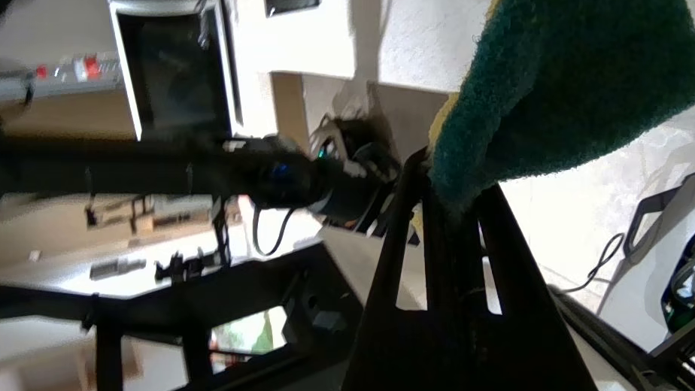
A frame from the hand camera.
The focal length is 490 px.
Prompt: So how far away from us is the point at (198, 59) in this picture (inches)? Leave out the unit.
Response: 54.3

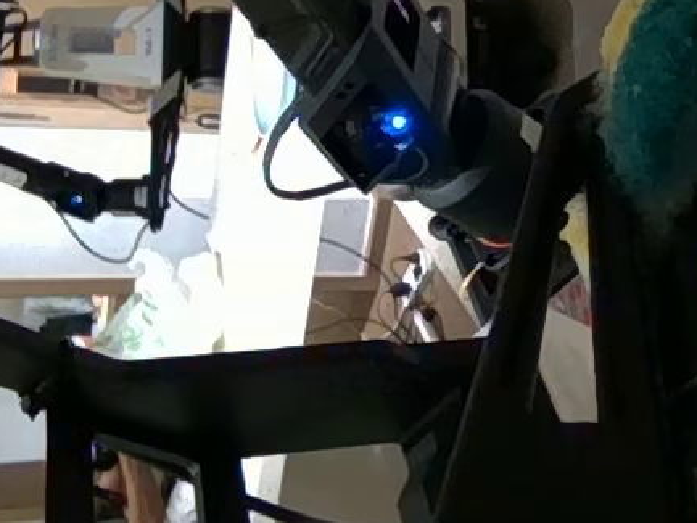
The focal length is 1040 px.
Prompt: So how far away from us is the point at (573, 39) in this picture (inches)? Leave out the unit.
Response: 87.9

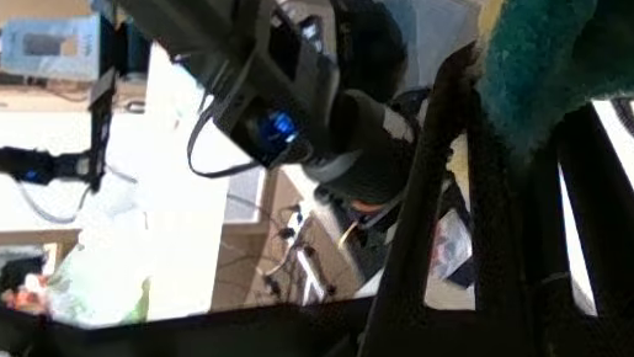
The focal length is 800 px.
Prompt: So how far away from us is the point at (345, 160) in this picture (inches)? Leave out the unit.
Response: 25.3

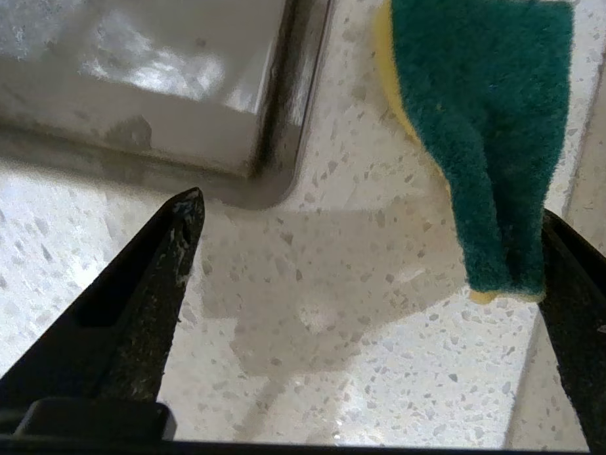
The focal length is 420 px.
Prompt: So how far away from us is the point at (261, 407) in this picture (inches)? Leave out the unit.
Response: 5.6

